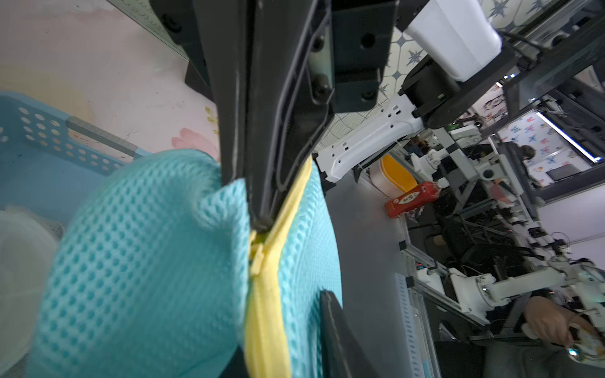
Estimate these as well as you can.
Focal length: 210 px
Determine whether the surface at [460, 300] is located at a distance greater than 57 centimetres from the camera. Yes.
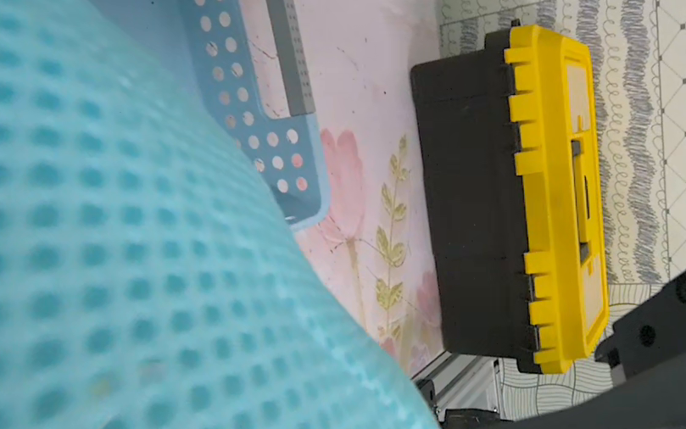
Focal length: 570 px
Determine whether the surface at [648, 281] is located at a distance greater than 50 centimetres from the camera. Yes.
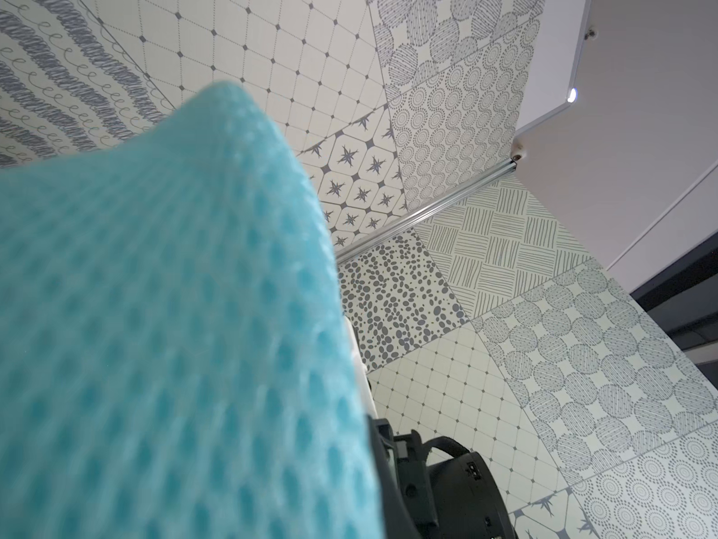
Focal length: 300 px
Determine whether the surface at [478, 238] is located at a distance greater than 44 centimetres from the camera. Yes.
